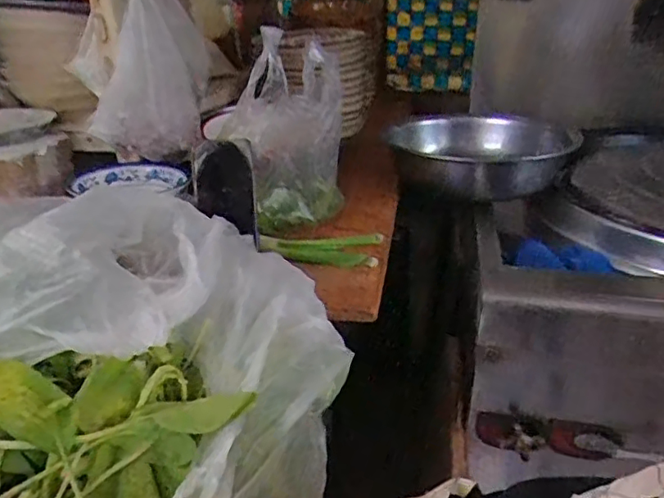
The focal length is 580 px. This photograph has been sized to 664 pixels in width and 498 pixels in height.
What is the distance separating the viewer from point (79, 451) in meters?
0.403

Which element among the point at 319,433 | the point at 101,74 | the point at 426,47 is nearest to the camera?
the point at 319,433

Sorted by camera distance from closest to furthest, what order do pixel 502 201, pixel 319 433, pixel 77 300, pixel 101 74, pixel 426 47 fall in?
1. pixel 77 300
2. pixel 319 433
3. pixel 101 74
4. pixel 502 201
5. pixel 426 47

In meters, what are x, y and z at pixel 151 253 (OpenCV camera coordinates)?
(-0.193, 0.005, 0.618)

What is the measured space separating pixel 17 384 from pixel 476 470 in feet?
2.073

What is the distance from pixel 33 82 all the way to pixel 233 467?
0.663m

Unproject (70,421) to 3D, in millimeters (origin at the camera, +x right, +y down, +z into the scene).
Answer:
(-185, 122, 410)

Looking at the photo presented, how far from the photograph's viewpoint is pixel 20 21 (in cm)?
77.0

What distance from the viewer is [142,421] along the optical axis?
1.340 feet

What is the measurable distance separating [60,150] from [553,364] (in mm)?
733

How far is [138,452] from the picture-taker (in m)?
0.391

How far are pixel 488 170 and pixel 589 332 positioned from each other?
1.041 feet

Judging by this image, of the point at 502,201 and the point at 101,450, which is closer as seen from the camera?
the point at 101,450

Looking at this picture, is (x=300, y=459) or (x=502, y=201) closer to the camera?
(x=300, y=459)

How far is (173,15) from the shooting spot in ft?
2.630

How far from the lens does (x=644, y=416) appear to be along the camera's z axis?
78.7 cm

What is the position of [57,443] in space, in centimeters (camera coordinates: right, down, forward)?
(-18.8, 13.3, 39.6)

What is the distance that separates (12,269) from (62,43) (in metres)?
0.464

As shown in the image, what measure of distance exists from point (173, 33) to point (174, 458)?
0.607 meters

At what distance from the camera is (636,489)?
11.72 inches

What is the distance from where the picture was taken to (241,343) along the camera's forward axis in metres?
0.497

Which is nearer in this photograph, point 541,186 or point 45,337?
point 45,337

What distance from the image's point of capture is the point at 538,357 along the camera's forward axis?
30.37 inches
